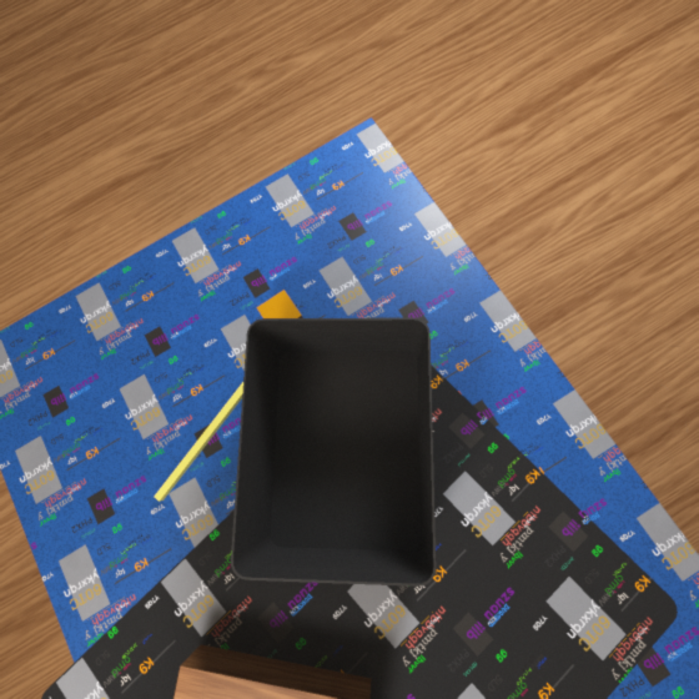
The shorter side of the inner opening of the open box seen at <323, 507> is 18.5 centimeters.
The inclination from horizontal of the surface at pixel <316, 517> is 0°.
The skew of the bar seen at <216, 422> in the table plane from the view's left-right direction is 54°.
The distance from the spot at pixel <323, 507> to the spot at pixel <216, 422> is 17.6 centimeters.
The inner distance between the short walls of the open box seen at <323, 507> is 24.8 centimeters.
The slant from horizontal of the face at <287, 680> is 89°.
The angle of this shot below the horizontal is 76°.
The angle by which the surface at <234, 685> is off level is 0°.
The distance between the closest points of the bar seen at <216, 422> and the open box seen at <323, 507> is 0.6 centimeters.
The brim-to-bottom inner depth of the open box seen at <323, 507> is 14.4 centimeters.
